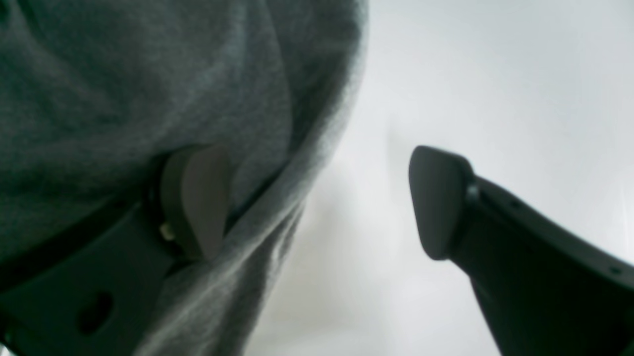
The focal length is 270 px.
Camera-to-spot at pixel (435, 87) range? Seen from the camera, the spot at pixel (435, 87) lies at a depth of 188 mm.
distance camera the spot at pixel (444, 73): The estimated depth of the spot at pixel (444, 73) from the camera is 190 mm.
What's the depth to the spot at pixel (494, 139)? The distance from the camera to the spot at pixel (494, 139) is 189 mm.
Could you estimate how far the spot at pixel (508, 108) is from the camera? From the viewpoint of this photo, the spot at pixel (508, 108) is 194 mm away.
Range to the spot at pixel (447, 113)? The camera sees the spot at pixel (447, 113) at a depth of 187 mm.
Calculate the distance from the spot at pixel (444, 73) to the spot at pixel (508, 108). The spot at pixel (508, 108) lies at a distance from the spot at pixel (444, 73) of about 54 mm.
